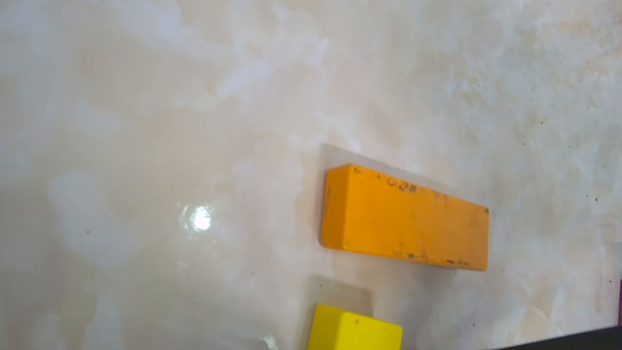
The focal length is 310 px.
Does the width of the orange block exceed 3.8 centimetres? no
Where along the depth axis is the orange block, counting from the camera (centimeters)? 11.6 centimetres
